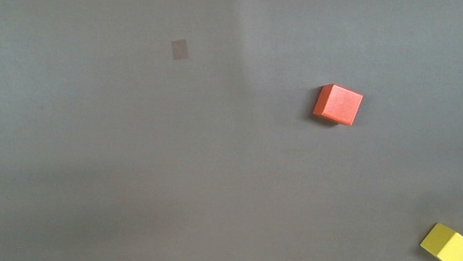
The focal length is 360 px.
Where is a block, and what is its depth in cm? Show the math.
Position in the image: (447, 244)
Edges: (441, 259), (459, 233)
Size in pixels = sqrt((459 - 441)**2 + (259 - 233)**2) = 32 px
Physical size ~ 5.0 cm
Distance from the camera = focal length * physical size / size in pixels = 360 * 5.0 / 32 = 56.2 cm
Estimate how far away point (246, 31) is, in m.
0.564
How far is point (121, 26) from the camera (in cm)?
55.7
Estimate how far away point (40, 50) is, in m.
0.557
